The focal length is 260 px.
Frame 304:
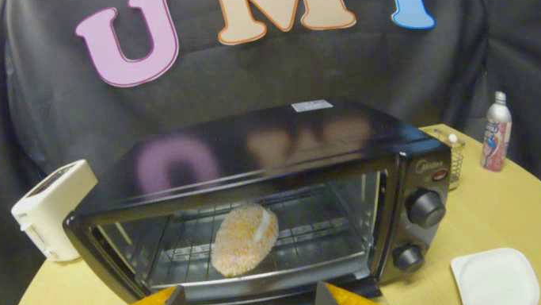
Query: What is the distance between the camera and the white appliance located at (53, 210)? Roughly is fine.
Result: ~33 centimetres
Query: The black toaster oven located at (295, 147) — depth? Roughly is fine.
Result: ~21 centimetres
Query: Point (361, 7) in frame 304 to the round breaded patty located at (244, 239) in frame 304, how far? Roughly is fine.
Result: ~67 centimetres
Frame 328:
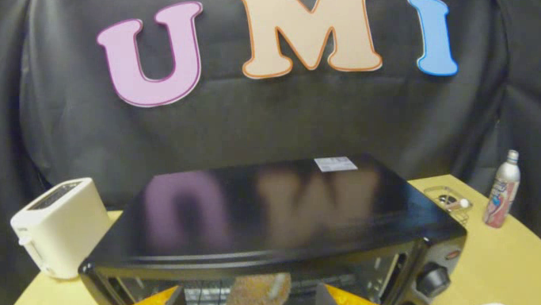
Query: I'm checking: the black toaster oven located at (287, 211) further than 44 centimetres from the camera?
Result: no
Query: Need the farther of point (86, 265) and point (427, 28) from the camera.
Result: point (427, 28)
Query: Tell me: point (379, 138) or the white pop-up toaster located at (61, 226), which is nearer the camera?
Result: the white pop-up toaster located at (61, 226)
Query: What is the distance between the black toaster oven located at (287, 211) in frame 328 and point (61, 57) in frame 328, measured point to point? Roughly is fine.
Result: ~80 centimetres
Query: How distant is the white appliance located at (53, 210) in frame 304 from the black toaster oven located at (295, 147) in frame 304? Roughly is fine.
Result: ~44 centimetres
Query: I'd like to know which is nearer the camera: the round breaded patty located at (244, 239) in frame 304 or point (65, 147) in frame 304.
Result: the round breaded patty located at (244, 239) in frame 304
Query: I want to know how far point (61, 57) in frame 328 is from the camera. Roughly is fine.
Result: ~52 centimetres
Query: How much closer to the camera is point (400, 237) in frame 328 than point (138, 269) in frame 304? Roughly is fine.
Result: 4 centimetres
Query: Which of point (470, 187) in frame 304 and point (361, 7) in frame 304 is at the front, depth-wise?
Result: point (470, 187) in frame 304
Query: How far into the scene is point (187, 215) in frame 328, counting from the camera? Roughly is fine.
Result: ~22 centimetres
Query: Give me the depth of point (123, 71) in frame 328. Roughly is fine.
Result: ~56 centimetres
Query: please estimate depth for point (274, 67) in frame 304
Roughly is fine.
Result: ~61 centimetres
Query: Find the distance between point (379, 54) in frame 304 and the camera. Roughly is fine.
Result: ~61 centimetres
